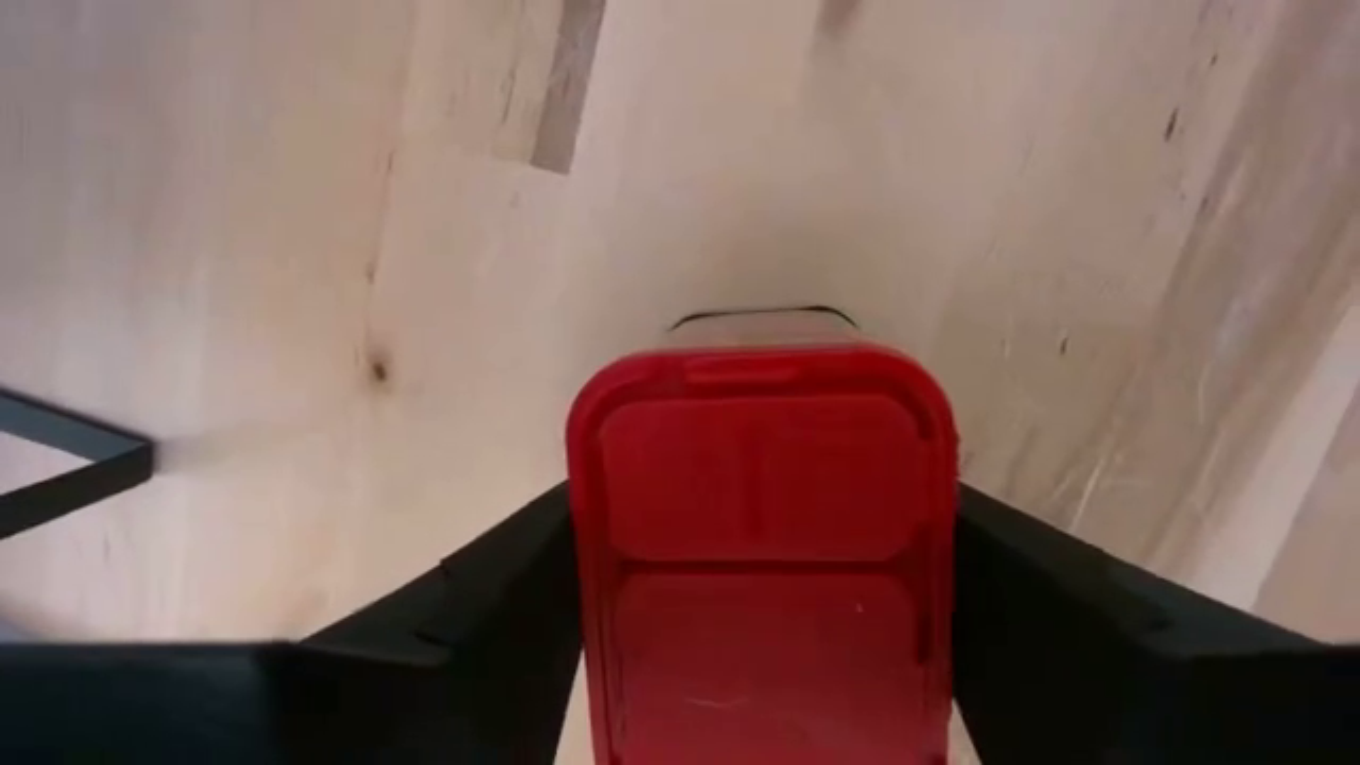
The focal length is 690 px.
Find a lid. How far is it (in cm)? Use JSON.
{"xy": [761, 457], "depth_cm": 8.1}
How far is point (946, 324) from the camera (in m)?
0.155
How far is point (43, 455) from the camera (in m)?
0.195
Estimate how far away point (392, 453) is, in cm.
18.1
